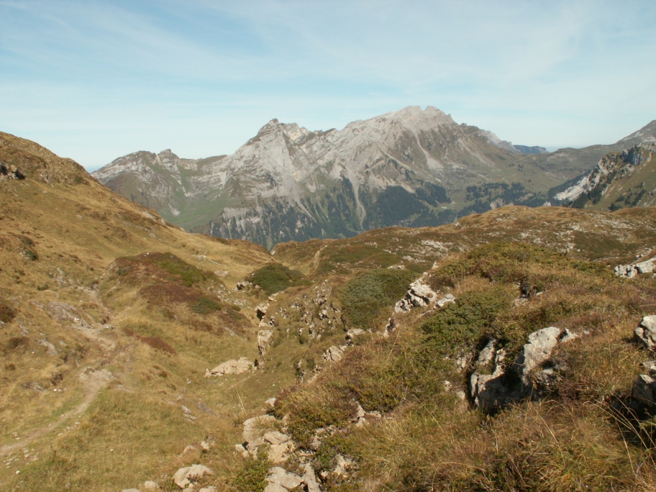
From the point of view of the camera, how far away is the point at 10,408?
16438mm

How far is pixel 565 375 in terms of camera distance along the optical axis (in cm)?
684

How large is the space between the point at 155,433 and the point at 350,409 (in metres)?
12.4

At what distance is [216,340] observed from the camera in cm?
3145

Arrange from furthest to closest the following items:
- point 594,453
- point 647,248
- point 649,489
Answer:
point 647,248
point 594,453
point 649,489

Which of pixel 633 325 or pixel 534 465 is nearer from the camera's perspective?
pixel 534 465

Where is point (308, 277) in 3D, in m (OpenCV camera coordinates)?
(-3.25, 5.17, 59.22)

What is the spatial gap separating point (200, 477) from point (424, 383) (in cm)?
588

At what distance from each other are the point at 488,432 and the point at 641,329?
3.47m

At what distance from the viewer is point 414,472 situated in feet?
21.6

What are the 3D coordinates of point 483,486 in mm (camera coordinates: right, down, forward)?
(2409, 3715, 5500)

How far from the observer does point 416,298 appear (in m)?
15.0

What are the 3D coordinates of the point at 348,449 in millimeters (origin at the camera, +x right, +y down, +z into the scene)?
(448, 4518, 7910)

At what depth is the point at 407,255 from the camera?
69125 mm

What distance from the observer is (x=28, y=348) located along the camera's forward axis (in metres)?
21.3

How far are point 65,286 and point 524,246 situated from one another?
42243 millimetres

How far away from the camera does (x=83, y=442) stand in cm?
1482

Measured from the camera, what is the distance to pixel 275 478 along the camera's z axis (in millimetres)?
7680

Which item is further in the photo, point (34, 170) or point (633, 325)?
point (34, 170)

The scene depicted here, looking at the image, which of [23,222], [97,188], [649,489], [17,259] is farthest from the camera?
[97,188]

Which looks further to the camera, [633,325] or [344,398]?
[344,398]

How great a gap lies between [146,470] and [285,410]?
8.13m

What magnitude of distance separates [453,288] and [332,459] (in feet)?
29.0
